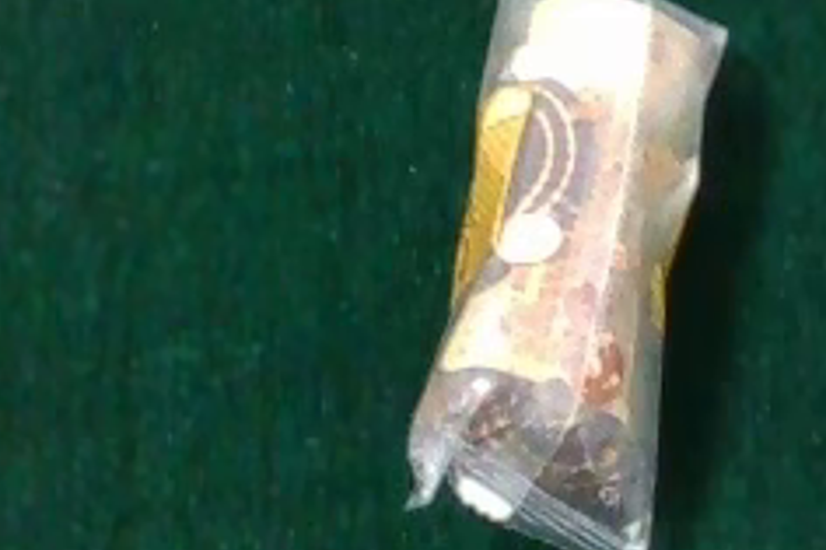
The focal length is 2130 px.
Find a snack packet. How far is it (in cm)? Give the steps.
Location: (537, 411)
Edge pixels: (462, 231), (666, 266)
Size in the image = √((666 − 462)² + (266 − 231)²) = 207 px
True size ≈ 4.1 cm
Depth = focal length × true size ÷ size in the image = 2130 × 4.1 ÷ 207 = 42.2 cm
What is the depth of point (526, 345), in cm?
39.6
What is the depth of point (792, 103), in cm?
47.6
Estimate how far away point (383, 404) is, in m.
0.427
